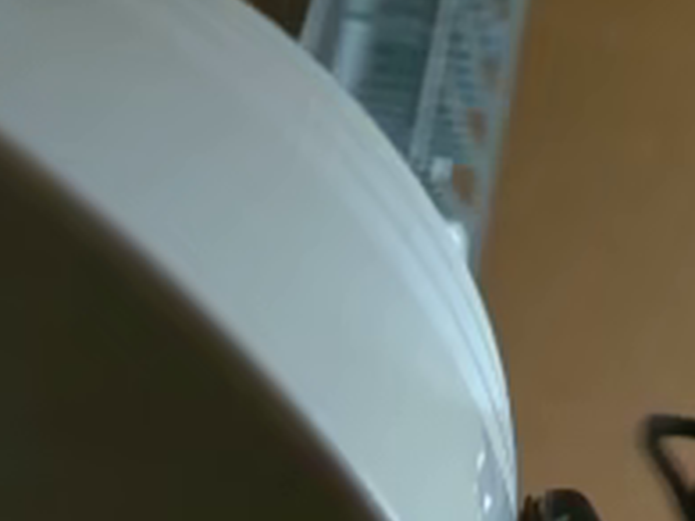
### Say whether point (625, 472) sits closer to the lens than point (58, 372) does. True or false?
False.

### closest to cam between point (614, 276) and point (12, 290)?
Point (12, 290).

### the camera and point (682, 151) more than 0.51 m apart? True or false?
True.

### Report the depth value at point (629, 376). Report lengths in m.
1.11 m.

